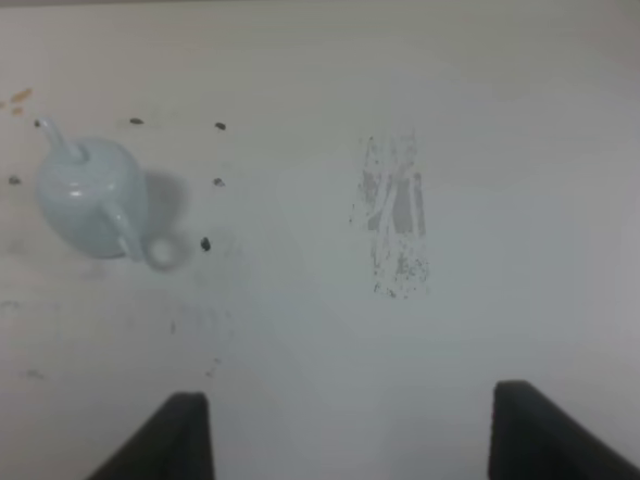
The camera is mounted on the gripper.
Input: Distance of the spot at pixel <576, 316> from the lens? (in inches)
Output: 17.2in
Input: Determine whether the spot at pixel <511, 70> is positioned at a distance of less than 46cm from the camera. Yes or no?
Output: no
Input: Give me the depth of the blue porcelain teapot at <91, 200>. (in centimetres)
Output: 42.5cm
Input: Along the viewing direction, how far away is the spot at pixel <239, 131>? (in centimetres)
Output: 56.1cm
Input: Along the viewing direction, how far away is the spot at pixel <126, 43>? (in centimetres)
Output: 64.9cm
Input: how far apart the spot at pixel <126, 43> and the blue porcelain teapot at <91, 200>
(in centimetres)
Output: 28.1cm
